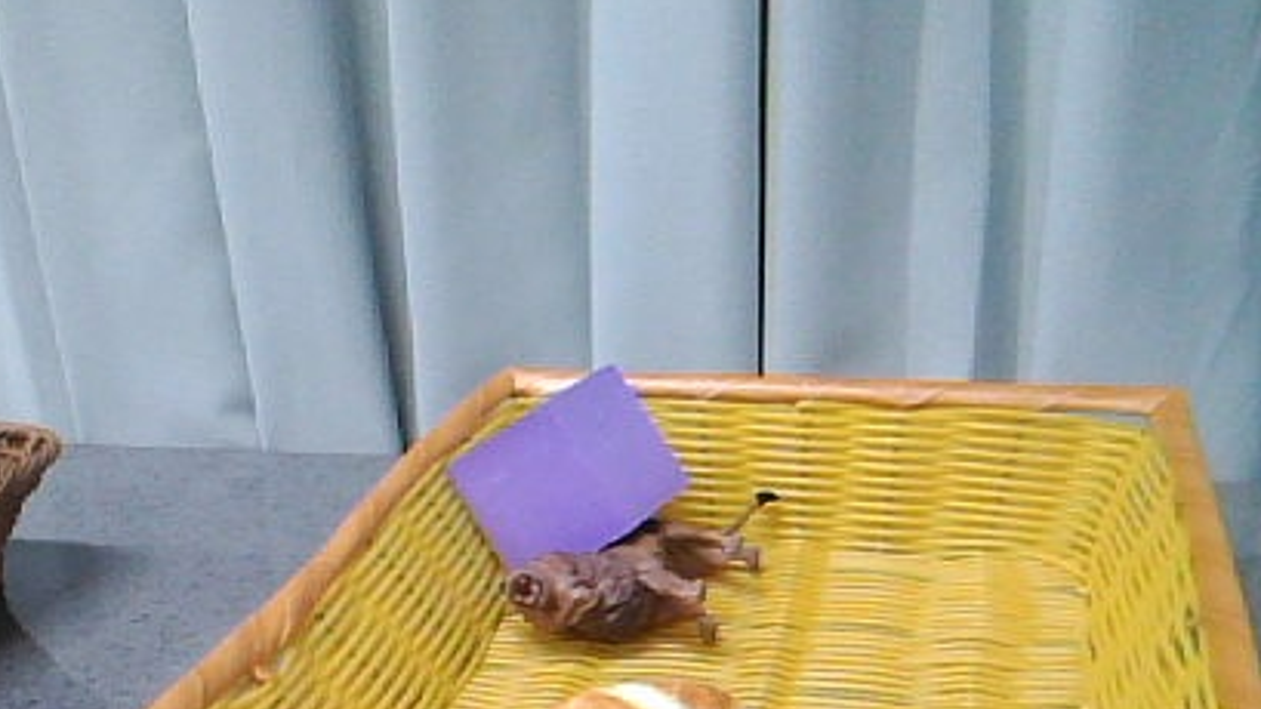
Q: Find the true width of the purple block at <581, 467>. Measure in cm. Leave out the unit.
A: 7.9
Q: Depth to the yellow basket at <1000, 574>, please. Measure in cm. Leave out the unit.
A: 59.3
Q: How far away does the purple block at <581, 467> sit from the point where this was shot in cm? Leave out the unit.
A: 57.4
